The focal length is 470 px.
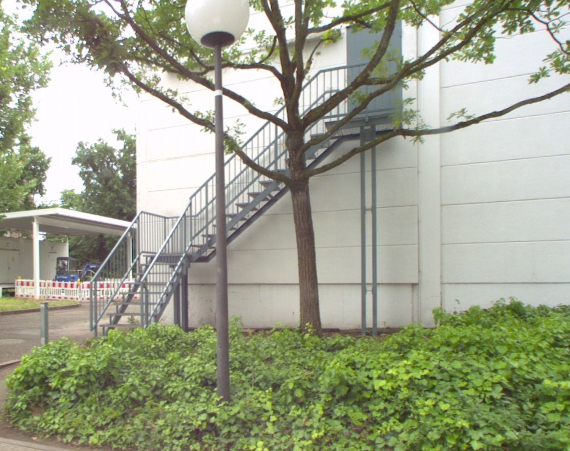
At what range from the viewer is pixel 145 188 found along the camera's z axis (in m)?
11.4

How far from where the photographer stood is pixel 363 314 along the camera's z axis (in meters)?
10.2

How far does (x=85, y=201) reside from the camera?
35.9 meters

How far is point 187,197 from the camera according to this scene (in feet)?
36.6

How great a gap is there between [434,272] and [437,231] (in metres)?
0.79

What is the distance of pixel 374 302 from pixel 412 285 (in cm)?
110

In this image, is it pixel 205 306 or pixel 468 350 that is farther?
pixel 205 306

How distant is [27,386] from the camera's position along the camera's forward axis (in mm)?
4341

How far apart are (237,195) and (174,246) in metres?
1.95

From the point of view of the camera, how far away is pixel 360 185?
10480mm

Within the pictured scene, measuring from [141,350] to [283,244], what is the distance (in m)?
5.60

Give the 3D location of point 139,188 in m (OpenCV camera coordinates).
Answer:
(-3.67, -0.95, 11.46)

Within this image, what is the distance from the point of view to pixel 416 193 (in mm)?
10310

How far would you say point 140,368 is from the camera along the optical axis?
455 centimetres

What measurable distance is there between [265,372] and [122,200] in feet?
113

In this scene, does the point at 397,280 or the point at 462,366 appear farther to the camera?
the point at 397,280

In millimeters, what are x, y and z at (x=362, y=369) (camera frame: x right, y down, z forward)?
(612, 1188, 4073)

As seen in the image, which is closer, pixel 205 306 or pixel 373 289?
pixel 373 289

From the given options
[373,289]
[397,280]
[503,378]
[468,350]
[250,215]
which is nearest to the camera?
[503,378]

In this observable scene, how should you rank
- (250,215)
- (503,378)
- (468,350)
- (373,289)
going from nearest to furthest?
(503,378)
(468,350)
(373,289)
(250,215)

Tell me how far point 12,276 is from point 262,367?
27997mm

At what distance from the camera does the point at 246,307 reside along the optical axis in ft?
35.0

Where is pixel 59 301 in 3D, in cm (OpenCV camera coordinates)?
(-1059, 339, 2021)
